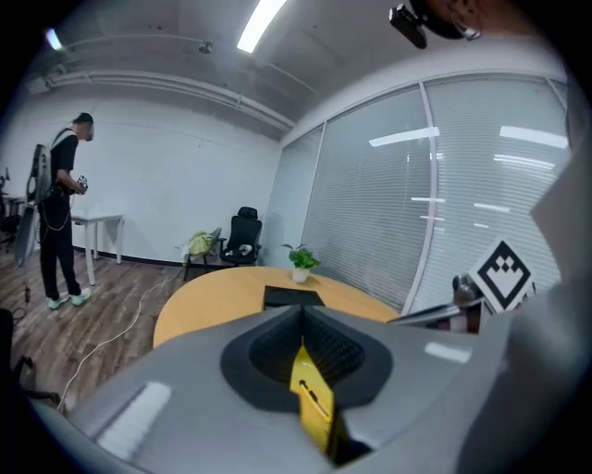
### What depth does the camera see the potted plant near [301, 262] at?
approx. 77.9 centimeters

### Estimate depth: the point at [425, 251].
approx. 57.9 centimeters

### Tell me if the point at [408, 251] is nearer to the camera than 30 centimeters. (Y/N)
N

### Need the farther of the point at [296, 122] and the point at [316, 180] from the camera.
the point at [296, 122]

